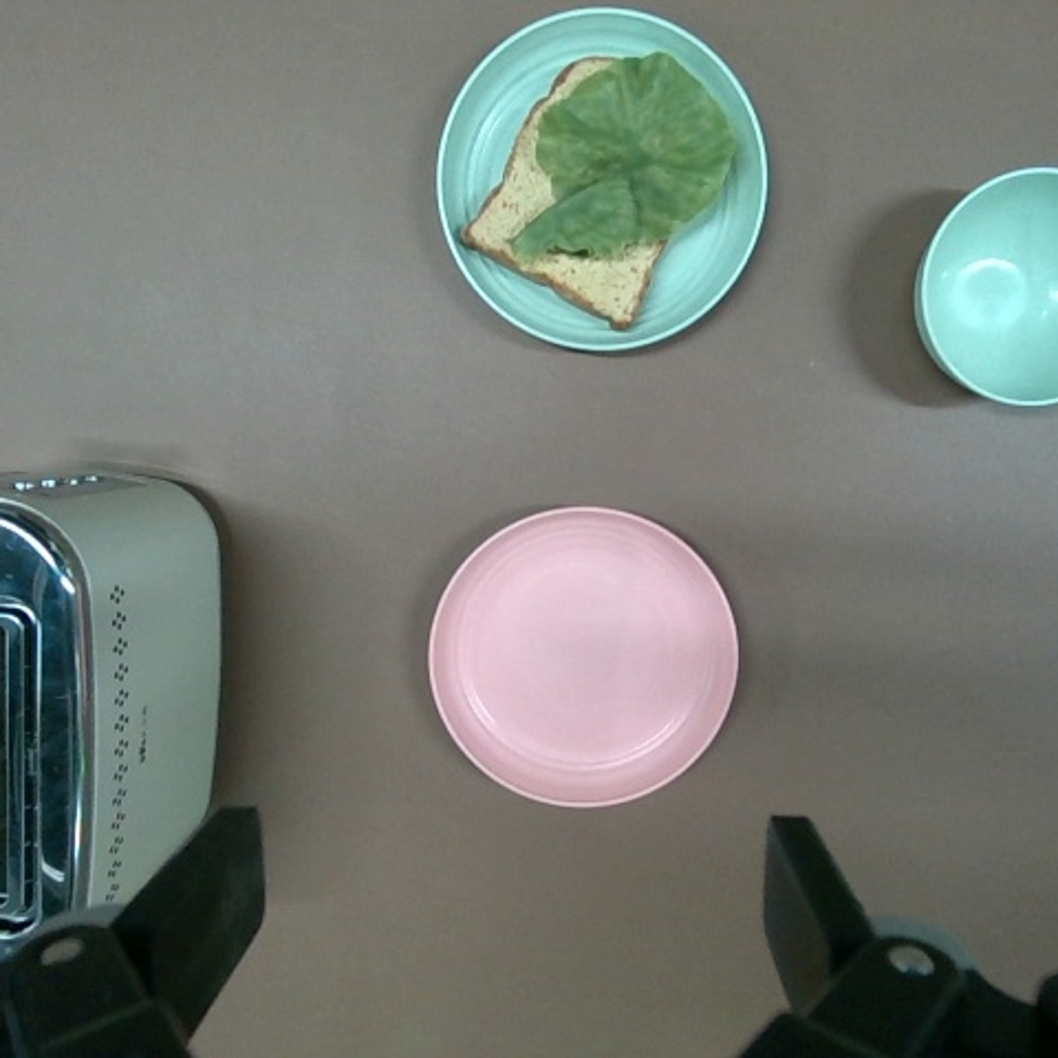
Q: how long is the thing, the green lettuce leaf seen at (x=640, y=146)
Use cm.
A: 14.5
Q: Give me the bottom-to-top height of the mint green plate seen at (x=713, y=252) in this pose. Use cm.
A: 1.6
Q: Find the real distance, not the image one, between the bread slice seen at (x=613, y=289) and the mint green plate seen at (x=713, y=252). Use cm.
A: 6.8
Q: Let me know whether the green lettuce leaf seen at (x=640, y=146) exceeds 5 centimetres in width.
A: yep
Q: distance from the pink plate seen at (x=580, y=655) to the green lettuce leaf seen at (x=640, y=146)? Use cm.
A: 32.0
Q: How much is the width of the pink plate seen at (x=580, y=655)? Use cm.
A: 19.9
